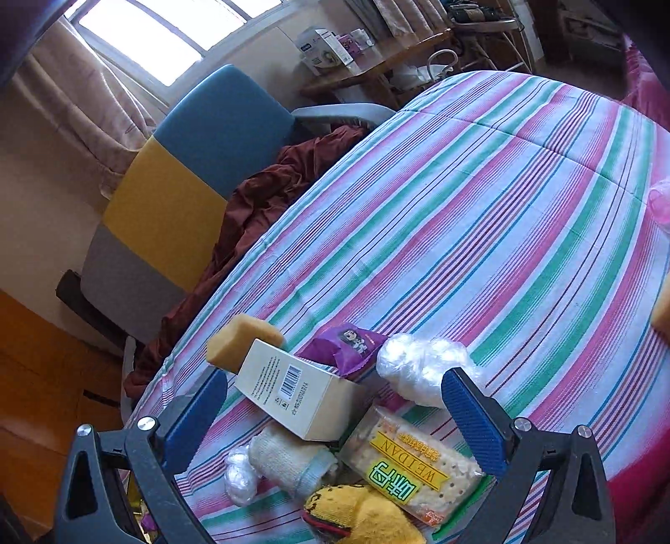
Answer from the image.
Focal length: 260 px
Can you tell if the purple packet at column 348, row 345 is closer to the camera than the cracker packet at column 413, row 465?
No
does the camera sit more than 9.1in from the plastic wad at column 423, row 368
No
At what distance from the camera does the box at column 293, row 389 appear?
Roughly 17.4cm
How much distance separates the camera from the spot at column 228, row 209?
Roughly 52.7cm
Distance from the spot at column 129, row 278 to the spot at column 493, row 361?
Roughly 112.7cm
